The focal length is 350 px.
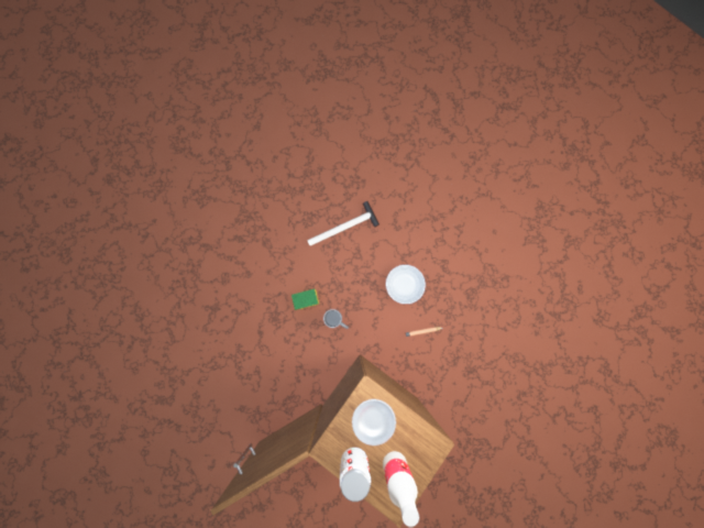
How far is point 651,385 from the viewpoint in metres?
1.365

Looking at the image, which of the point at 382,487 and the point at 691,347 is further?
the point at 691,347

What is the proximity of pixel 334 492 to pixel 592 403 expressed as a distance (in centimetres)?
104.8

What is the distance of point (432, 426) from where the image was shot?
0.893 meters

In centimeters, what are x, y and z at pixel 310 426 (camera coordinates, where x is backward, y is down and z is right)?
(-109.8, 51.2, -13.0)

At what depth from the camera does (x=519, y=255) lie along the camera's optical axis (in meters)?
1.435

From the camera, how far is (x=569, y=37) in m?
1.579

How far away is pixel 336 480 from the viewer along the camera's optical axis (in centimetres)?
130.7

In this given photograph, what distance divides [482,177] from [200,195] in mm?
1192

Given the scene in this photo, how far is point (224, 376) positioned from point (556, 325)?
1328 mm

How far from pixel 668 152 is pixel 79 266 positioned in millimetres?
2523

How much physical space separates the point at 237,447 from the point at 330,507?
0.415 metres

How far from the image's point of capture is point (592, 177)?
4.873 feet

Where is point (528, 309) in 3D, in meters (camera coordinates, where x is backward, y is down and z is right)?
(-1.403, 0.184, 0.712)

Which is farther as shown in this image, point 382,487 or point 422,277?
point 422,277

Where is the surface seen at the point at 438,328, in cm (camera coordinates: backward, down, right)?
(-137.7, 25.5, 34.2)

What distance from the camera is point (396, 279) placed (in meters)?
1.412

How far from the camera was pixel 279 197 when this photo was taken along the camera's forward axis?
146.2 centimetres

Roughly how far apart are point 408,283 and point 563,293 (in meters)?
0.632

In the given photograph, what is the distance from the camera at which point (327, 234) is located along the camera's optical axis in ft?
4.643
